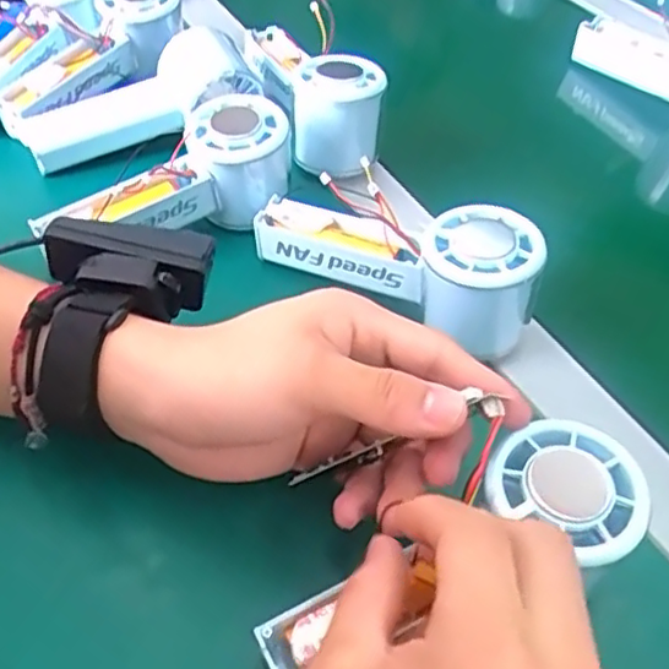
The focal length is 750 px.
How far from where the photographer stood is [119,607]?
0.962ft

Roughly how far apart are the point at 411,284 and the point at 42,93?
0.28 m

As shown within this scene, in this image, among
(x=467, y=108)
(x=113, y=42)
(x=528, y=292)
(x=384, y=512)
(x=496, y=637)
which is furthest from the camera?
(x=467, y=108)

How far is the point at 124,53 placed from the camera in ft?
1.68

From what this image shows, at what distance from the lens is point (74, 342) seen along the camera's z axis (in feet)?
0.95

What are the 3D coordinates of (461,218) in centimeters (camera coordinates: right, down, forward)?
(6.3, -5.8, 37.9)

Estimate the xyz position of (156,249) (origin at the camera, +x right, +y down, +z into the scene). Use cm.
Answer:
(-7.5, -3.6, 31.4)

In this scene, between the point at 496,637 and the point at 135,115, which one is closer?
the point at 496,637

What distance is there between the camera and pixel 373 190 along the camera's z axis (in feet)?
1.26

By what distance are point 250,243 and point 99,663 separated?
0.773 feet

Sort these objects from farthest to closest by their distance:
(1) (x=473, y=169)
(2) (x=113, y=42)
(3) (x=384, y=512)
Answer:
(1) (x=473, y=169) > (2) (x=113, y=42) > (3) (x=384, y=512)

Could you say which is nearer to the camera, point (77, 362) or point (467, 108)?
point (77, 362)

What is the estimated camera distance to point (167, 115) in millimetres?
474

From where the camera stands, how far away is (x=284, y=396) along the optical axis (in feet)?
0.86

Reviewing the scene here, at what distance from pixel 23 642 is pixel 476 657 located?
184 millimetres

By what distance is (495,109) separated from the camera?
1.12 metres

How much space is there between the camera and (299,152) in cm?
47.1

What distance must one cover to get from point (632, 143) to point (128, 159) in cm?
40.7

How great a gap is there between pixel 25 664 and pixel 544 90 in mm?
891

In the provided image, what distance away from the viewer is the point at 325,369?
26.3 cm

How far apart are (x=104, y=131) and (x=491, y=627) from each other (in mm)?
391

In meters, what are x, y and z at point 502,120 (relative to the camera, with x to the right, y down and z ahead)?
(0.251, -0.320, 1.133)

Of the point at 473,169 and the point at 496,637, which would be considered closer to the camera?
the point at 496,637
